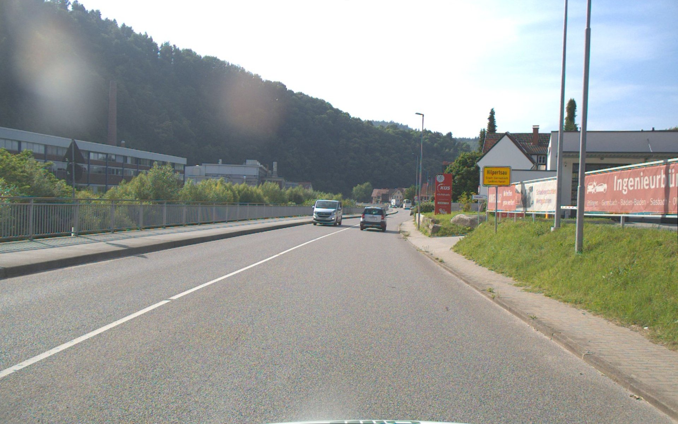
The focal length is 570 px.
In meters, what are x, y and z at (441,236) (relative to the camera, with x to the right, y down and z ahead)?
(5.04, 1.36, 29.48)

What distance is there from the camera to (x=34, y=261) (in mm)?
11846

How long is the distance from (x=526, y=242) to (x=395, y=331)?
8721 millimetres

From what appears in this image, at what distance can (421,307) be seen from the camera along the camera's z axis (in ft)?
28.4

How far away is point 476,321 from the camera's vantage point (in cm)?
765

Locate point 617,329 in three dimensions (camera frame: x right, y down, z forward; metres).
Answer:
(3.36, 1.42, 7.03)

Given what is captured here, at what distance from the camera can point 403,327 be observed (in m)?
7.18

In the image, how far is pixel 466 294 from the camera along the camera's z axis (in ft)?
33.5

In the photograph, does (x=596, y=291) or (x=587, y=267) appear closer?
(x=596, y=291)

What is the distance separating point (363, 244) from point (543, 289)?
12.6 metres

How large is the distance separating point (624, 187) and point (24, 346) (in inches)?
439

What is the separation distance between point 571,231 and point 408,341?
7.96 metres

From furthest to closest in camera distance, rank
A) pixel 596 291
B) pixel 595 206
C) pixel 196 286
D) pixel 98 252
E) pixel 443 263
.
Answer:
pixel 443 263
pixel 98 252
pixel 595 206
pixel 196 286
pixel 596 291

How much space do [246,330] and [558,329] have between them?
12.4 ft

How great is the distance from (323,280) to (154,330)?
5064 millimetres

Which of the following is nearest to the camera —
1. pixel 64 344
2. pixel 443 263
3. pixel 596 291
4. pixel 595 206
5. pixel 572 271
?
pixel 64 344

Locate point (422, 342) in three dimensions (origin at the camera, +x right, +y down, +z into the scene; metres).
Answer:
(0.87, 1.42, 6.37)

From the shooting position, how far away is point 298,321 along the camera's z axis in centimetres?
728

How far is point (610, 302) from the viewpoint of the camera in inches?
337

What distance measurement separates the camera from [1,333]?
6171 millimetres

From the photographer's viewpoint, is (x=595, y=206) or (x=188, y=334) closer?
(x=188, y=334)

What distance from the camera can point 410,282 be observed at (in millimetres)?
11665

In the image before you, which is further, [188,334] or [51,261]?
[51,261]
